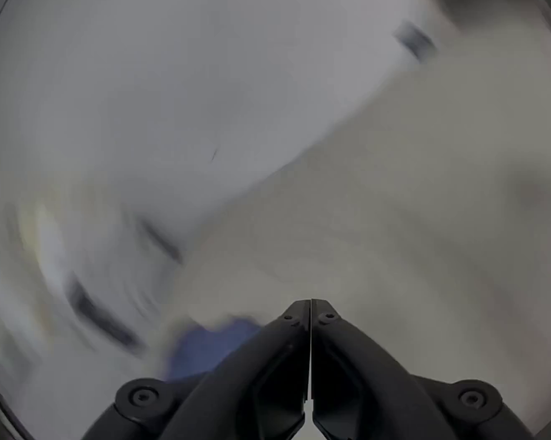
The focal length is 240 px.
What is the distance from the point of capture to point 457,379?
0.191 m

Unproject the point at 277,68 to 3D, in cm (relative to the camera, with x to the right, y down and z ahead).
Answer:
(-0.7, -71.1, 96.3)

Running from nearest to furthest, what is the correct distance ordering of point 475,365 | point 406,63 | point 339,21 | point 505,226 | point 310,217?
point 475,365
point 505,226
point 310,217
point 339,21
point 406,63

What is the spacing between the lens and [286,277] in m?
0.520

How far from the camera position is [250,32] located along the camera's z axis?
86.4 cm

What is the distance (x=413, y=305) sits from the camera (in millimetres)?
307

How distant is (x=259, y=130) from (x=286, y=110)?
6.62 inches

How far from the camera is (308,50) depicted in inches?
36.10

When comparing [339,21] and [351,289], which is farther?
[339,21]

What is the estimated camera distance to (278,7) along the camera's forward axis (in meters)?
0.801

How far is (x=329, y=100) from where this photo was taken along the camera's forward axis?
3.434ft

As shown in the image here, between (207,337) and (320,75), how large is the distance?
114.3 centimetres

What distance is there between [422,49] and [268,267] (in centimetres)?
133.6

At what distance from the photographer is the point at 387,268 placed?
384 millimetres

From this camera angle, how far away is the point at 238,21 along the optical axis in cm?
83.4

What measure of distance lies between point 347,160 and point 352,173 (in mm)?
112

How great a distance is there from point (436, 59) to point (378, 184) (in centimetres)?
105.9

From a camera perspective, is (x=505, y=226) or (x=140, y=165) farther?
(x=140, y=165)

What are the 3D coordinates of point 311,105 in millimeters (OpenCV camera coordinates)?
(166, -564, 1057)

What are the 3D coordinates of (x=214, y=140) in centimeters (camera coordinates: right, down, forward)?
(-31.7, -39.4, 112.8)

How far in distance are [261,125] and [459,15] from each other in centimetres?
138.3

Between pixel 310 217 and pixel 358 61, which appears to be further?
pixel 358 61

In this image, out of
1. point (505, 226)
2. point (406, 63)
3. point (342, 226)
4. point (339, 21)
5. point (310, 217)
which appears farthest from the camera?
point (406, 63)
